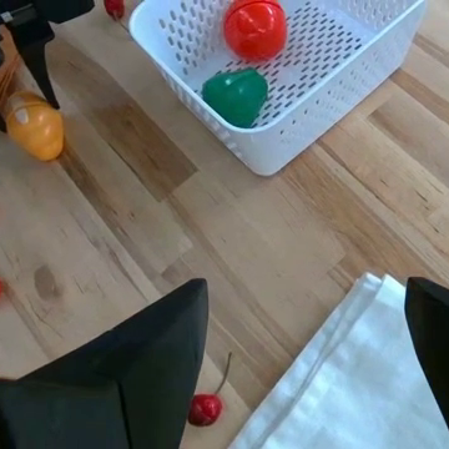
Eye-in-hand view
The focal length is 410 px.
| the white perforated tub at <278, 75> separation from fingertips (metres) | 0.298 |
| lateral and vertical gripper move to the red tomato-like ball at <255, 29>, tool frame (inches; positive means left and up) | 1.0, 3.6 |
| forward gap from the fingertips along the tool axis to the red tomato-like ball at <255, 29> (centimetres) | 27.2 |
